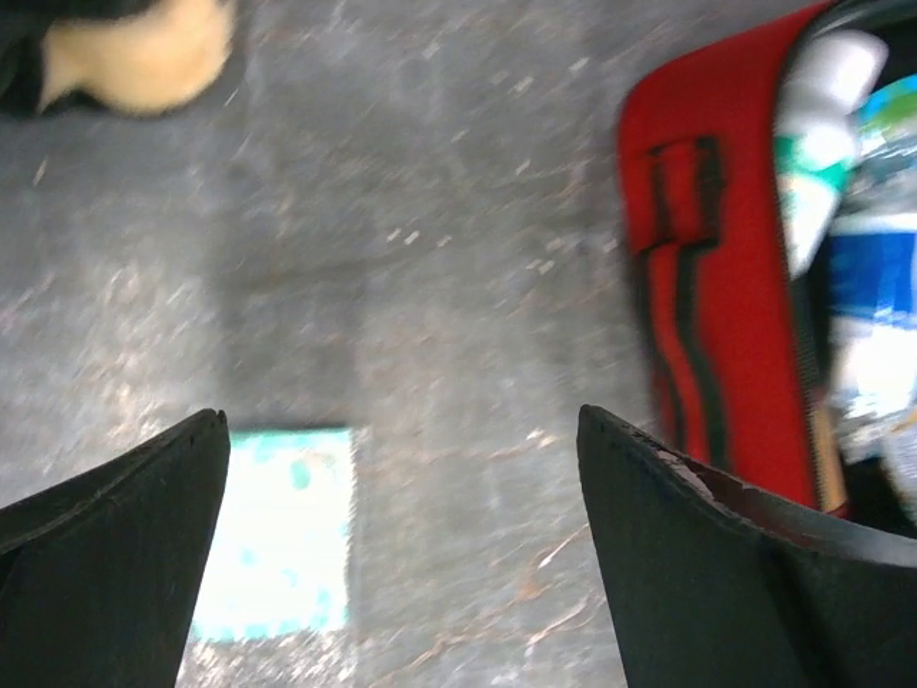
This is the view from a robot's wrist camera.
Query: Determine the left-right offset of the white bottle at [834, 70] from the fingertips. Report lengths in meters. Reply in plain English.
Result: Measured sideways from the fingers, the position of the white bottle at [834, 70] is 0.169m right.
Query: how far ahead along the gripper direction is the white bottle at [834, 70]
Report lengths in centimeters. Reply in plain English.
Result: Along the tool axis, the white bottle at [834, 70] sits beyond the tool tip by 15.3cm.
